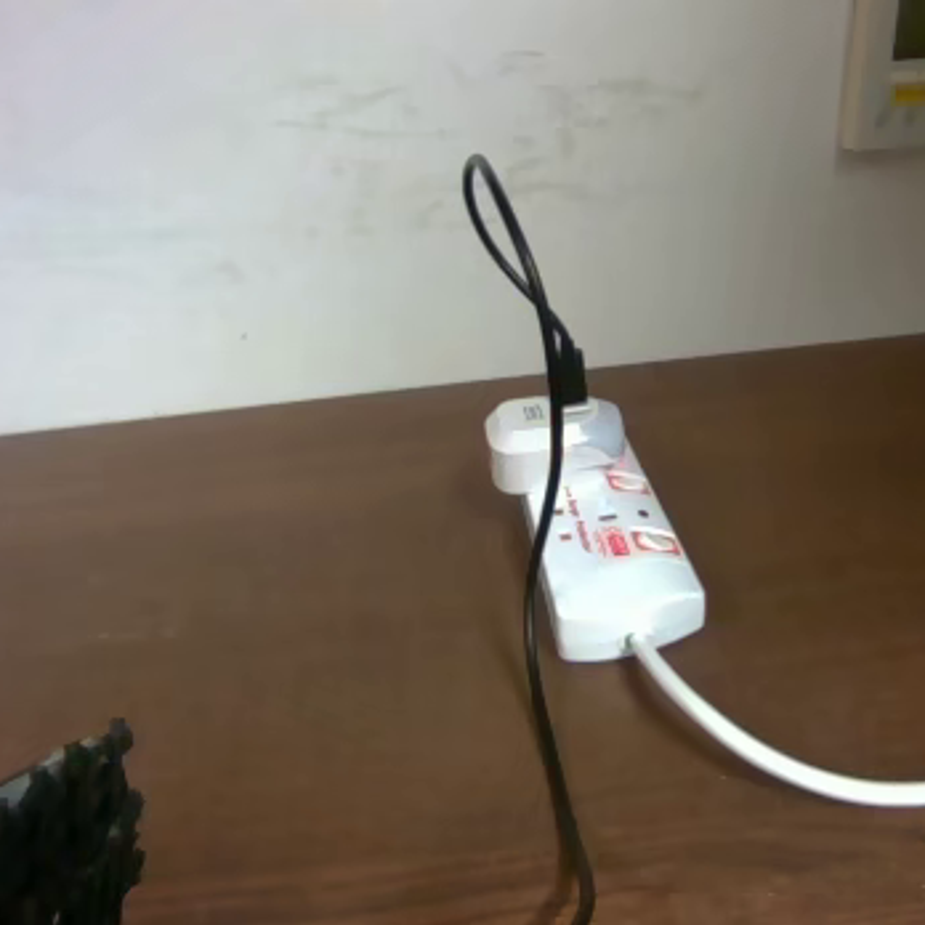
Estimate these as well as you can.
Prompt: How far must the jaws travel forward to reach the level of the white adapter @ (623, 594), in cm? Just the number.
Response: 23.6

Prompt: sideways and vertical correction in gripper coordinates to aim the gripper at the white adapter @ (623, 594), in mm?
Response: 30 right, 123 down

